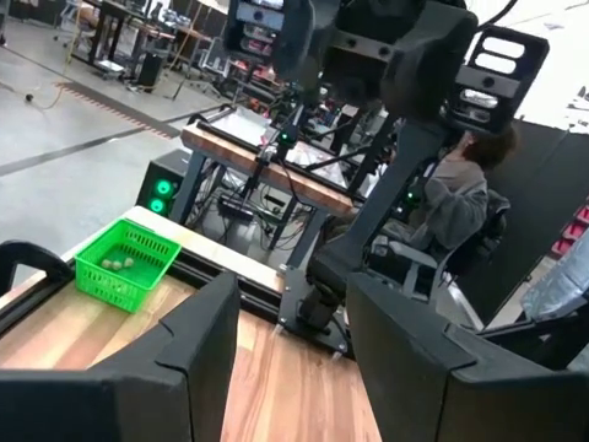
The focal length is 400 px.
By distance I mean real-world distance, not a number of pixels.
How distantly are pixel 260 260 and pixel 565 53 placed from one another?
3.834m

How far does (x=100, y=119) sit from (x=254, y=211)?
7.006 ft

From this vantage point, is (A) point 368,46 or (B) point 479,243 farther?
(B) point 479,243

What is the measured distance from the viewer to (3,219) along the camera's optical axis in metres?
1.883

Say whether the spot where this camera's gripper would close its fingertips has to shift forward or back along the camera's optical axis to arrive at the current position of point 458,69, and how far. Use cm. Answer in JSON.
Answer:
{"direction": "forward", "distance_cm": 13.1}

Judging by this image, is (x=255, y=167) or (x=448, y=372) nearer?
(x=448, y=372)

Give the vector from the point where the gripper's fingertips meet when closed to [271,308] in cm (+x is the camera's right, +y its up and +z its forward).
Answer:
(-4.1, -13.0, 56.8)

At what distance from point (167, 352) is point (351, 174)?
190.4cm

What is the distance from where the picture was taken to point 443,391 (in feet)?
0.211

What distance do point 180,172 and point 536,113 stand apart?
162.56 inches

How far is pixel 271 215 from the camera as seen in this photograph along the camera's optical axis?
115.52 inches

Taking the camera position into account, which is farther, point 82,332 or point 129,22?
point 129,22

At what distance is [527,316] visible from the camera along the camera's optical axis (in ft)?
9.072

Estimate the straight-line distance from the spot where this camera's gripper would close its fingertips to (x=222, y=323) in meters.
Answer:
0.036

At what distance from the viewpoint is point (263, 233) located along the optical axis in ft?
9.738

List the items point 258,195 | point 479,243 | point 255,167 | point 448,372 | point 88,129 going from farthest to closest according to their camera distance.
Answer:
point 88,129 > point 258,195 > point 479,243 > point 255,167 > point 448,372

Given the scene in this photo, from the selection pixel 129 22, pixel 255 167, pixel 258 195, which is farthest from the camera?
pixel 129 22

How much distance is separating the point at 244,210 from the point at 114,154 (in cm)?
139.9

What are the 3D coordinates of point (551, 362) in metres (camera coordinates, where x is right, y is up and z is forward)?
(0.407, -0.226, 0.660)

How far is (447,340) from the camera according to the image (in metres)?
0.071

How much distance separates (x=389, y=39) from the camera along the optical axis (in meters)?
0.249

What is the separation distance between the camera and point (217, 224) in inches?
105.14

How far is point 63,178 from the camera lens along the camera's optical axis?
8.253 ft

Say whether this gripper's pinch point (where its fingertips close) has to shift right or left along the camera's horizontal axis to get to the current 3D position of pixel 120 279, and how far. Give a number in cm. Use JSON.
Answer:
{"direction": "left", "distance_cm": 23.0}

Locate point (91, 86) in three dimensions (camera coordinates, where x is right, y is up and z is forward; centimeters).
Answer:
(-244.6, 162.0, 458.5)

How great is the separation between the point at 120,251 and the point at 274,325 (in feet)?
0.930

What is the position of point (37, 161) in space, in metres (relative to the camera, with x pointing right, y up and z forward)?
(-1.751, 0.406, 2.558)
